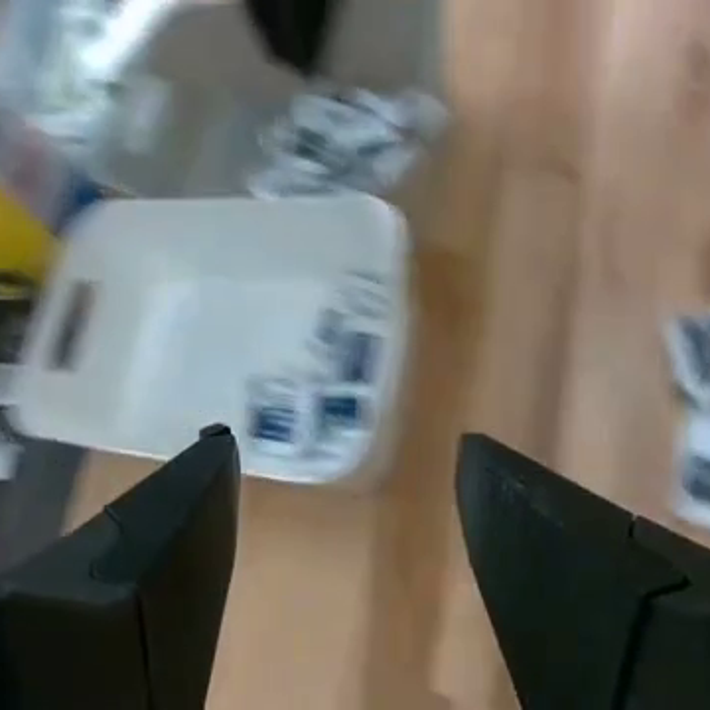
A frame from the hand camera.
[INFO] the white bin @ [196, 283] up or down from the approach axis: down
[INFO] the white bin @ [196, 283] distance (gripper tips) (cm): 31.6
